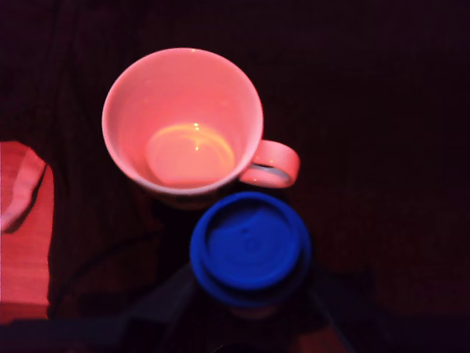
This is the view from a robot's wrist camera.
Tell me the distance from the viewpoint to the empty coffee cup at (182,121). 23 centimeters.
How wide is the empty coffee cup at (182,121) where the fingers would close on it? 8 centimeters.
